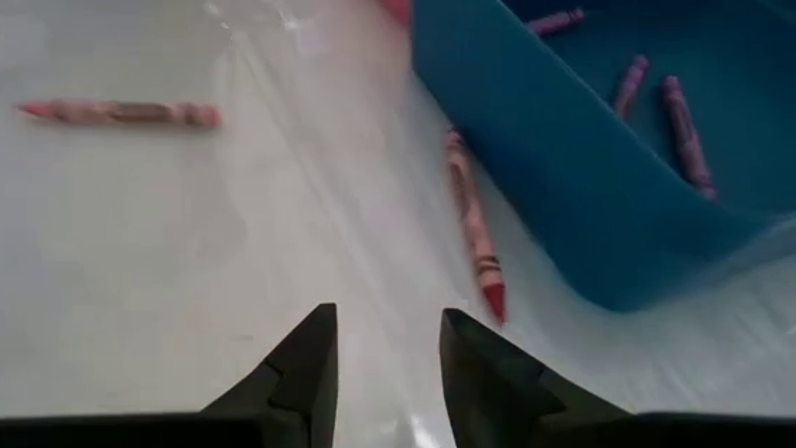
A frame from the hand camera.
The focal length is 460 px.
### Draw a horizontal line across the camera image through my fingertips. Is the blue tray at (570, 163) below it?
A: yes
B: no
B

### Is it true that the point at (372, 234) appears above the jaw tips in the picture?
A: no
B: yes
B

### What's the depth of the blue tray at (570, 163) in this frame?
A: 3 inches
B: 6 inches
B

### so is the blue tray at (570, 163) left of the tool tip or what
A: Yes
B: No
B

